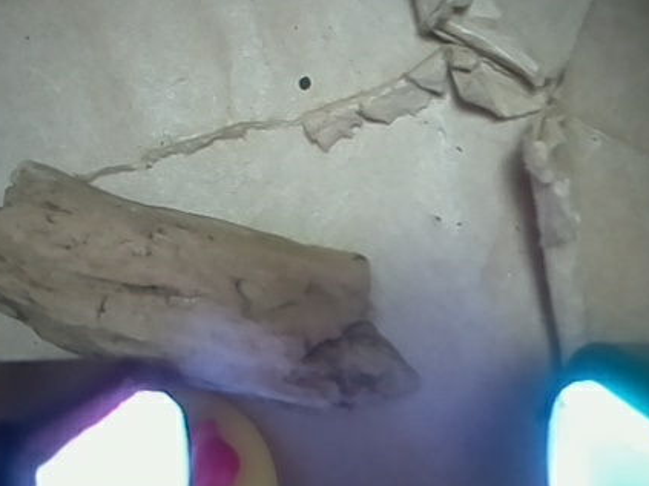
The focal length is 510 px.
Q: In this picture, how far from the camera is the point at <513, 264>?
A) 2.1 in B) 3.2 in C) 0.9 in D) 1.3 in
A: B) 3.2 in
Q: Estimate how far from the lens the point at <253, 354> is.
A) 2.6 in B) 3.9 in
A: A) 2.6 in
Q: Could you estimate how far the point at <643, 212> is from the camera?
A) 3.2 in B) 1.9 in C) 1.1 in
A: A) 3.2 in
